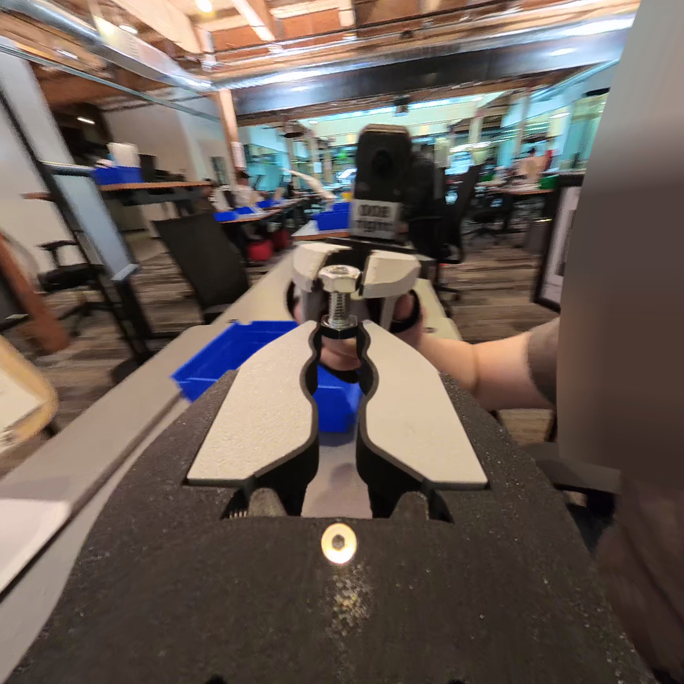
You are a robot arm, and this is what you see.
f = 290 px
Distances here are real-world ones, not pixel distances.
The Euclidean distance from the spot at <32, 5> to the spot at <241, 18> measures 3.0 meters.
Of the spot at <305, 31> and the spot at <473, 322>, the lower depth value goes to the spot at <473, 322>.
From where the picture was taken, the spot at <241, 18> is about 4.5 meters away.
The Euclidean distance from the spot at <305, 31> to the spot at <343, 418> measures 6.6 meters.
